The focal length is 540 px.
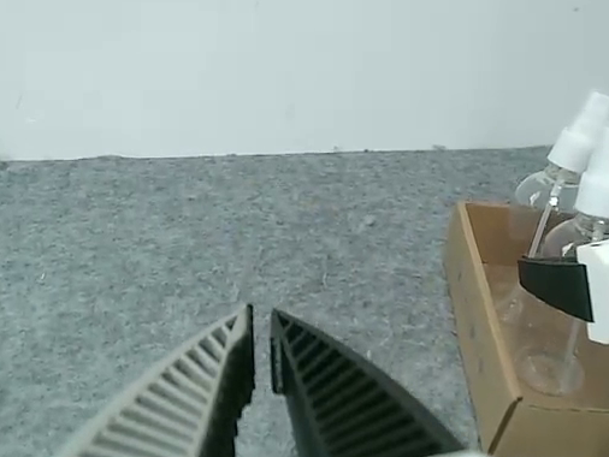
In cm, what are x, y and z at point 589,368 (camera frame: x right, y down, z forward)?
(15.2, 7.5, 28.8)

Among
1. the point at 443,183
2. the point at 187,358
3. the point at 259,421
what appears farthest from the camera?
the point at 443,183

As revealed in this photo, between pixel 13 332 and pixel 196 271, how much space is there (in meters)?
0.100

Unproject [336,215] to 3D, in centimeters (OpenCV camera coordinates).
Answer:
(2.2, -0.9, 37.1)

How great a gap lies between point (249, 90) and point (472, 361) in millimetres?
276

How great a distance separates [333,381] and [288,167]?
1.059 ft

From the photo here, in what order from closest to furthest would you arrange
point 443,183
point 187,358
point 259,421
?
point 187,358 → point 259,421 → point 443,183

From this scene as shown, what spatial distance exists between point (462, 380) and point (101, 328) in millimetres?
191

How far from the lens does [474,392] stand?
26.5 centimetres

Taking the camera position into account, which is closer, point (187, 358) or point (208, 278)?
point (187, 358)

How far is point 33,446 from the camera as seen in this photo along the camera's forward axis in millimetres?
244

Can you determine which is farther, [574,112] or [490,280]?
[574,112]

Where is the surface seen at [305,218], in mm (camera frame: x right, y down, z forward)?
(0, -7, 368)

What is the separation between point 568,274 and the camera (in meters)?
0.218

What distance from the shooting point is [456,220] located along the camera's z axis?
0.329 meters

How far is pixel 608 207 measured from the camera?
251mm

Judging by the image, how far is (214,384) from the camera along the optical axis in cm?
10.2

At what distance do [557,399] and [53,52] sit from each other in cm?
40.6

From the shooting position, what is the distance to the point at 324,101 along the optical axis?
1.477 ft

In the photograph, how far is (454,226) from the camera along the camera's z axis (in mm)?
331

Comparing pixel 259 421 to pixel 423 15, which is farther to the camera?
pixel 423 15

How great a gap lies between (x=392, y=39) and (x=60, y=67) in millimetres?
256

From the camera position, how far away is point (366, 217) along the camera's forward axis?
371 mm
